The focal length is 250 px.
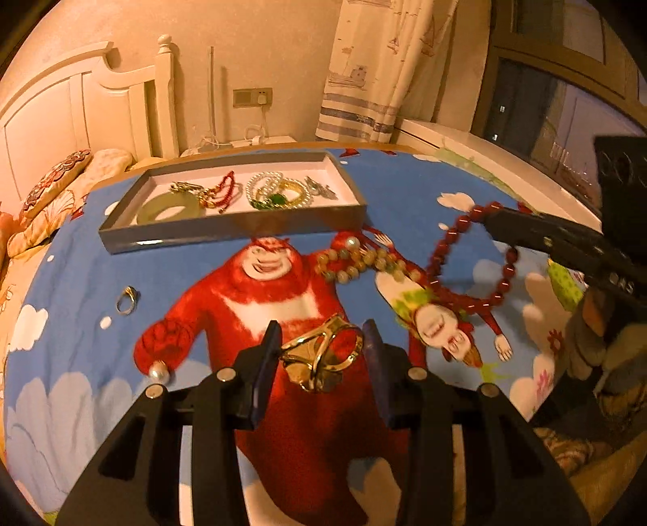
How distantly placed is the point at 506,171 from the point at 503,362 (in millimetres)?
421

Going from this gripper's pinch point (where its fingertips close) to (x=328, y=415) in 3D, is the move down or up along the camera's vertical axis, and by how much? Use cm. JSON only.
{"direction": "down", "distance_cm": 5.2}

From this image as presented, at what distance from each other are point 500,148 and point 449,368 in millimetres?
909

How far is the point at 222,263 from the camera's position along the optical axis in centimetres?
20.9

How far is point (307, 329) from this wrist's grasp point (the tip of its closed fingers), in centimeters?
4.0

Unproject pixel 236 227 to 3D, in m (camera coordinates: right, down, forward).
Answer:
(-0.081, -0.036, 0.223)

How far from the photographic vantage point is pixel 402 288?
0.21 metres

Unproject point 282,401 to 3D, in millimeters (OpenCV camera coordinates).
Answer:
(-24, 79, 130)

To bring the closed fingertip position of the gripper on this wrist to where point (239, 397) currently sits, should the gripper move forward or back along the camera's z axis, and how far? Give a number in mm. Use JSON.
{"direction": "back", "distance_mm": 60}

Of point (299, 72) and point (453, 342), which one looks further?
point (299, 72)

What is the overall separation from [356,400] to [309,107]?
120.7 centimetres

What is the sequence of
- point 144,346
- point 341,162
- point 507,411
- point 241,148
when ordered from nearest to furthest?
point 507,411 → point 144,346 → point 341,162 → point 241,148

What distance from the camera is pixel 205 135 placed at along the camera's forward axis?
3.021 feet

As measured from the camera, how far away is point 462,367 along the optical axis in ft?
0.51

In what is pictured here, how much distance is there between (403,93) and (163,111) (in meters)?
0.90

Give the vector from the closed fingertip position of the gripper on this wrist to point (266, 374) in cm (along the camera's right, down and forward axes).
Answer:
(-2.0, 0.5, -4.7)

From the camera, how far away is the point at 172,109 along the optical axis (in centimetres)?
74.1

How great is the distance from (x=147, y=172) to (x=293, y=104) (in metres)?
0.92

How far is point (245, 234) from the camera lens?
231mm

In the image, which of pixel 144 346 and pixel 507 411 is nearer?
pixel 507 411

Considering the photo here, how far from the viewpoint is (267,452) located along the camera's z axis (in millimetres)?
107

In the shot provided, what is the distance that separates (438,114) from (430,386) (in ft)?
3.06

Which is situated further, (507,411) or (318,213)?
(318,213)

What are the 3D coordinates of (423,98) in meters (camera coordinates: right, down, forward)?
(0.330, -0.548, 0.631)

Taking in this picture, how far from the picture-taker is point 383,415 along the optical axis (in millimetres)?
70

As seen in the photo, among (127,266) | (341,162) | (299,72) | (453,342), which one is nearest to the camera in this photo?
(453,342)

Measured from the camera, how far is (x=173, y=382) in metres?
0.13
